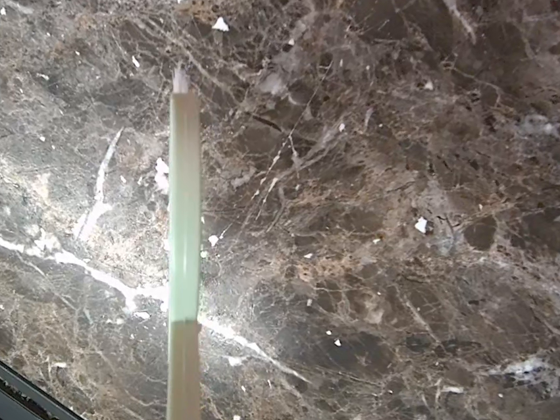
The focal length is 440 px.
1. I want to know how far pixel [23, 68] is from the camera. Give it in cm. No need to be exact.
Approximately 24 centimeters.
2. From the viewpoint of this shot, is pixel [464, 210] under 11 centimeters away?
No.
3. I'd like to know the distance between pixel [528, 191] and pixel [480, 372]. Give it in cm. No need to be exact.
Approximately 10 centimeters.
